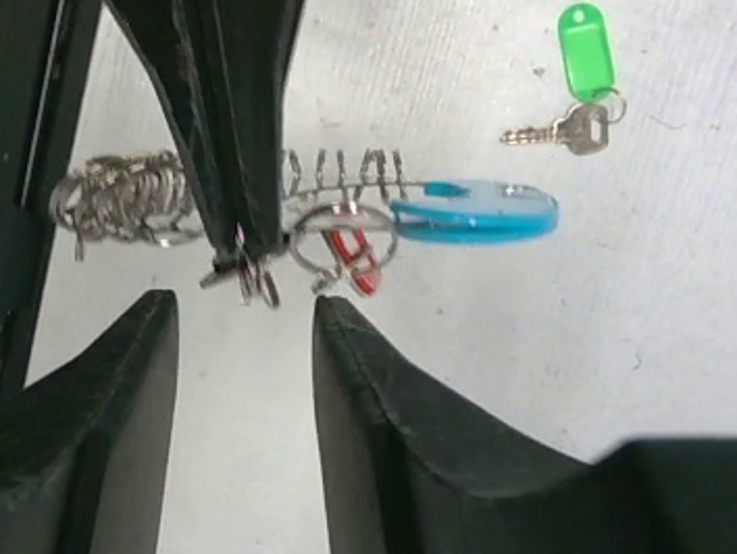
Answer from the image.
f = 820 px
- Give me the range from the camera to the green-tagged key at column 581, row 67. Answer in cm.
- 41.8 cm
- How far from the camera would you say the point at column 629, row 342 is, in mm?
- 456 mm
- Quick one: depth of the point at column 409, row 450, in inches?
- 3.2 in
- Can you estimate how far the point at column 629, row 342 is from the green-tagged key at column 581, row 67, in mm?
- 146 mm
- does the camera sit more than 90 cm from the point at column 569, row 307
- Nope
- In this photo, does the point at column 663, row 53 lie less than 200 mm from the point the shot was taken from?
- Nope
